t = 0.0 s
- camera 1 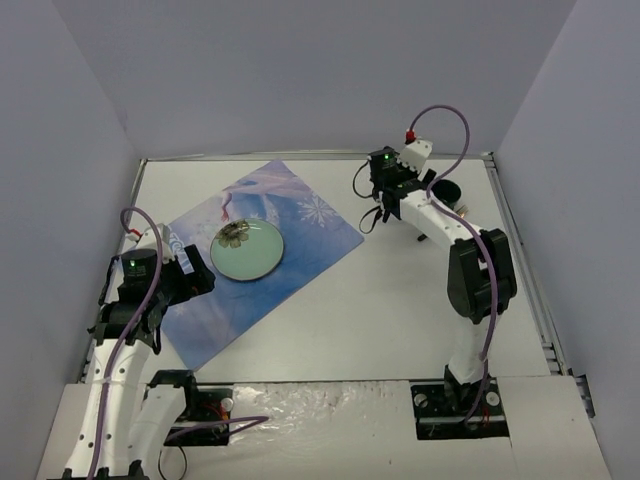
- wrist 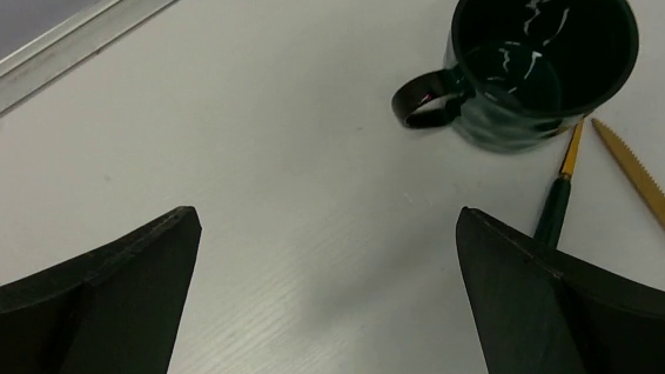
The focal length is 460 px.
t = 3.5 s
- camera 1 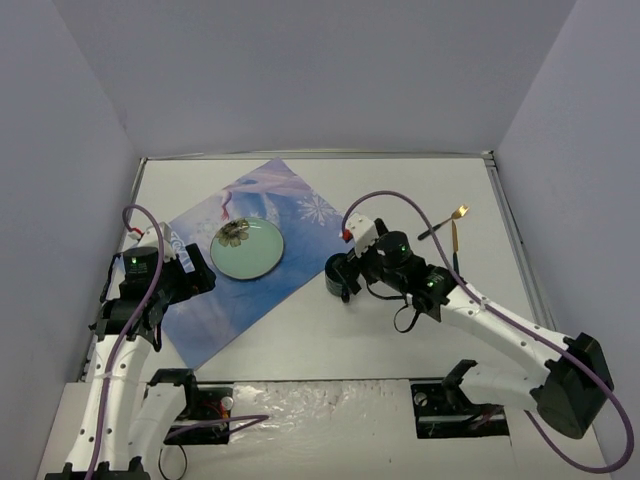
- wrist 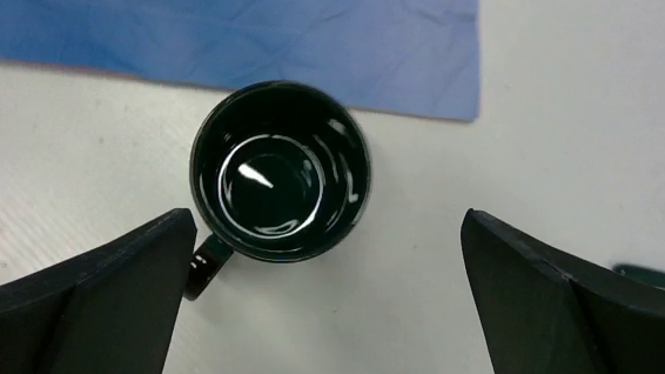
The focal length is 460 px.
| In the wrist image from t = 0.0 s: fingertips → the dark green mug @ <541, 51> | 0.208m |
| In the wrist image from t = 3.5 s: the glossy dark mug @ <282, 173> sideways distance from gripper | 0.028m left |
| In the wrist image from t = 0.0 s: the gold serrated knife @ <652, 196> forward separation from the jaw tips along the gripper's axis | 0.080m |
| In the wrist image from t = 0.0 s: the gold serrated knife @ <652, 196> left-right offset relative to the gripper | 0.197m right |
